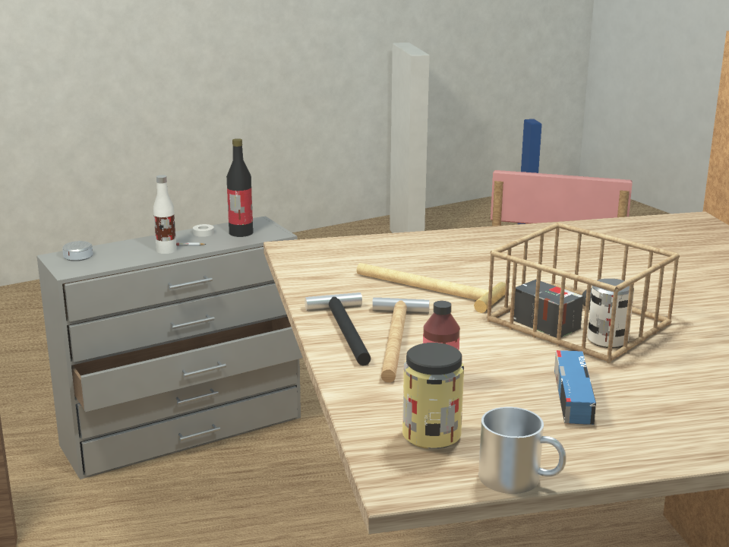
- depth of the box at pixel column 574, row 387
(A) 1.6 m
(B) 2.4 m
(C) 1.1 m
- A
- Give the 3D distance separating the jar at pixel column 433, row 395 and the hammer at pixel column 436, row 285.
(A) 0.1 m
(B) 0.2 m
(C) 0.4 m
(D) 0.6 m
- D
- What is the depth value of the hammer at pixel column 436, row 285?
(A) 2.1 m
(B) 4.0 m
(C) 1.1 m
- A
- The box at pixel column 574, row 387 is how far from the surface at column 521, row 461?
- 0.3 m
